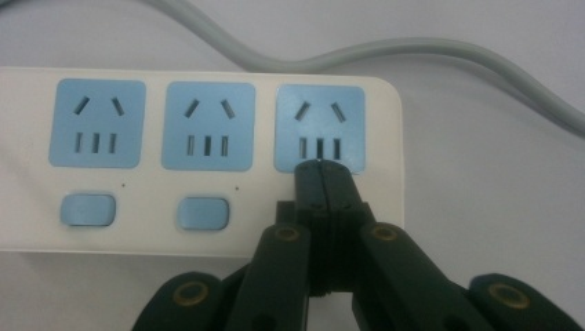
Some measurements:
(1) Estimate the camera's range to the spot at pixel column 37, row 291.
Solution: The spot at pixel column 37, row 291 sits about 13.3 cm away.
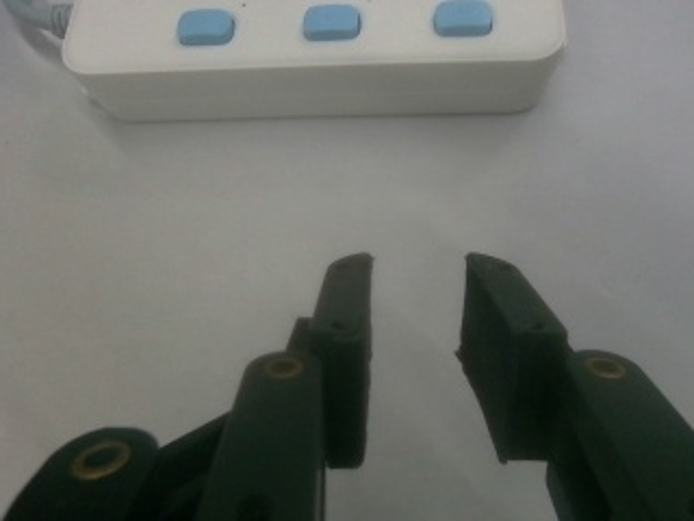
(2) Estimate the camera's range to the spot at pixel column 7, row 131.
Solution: The spot at pixel column 7, row 131 sits about 19.2 cm away.
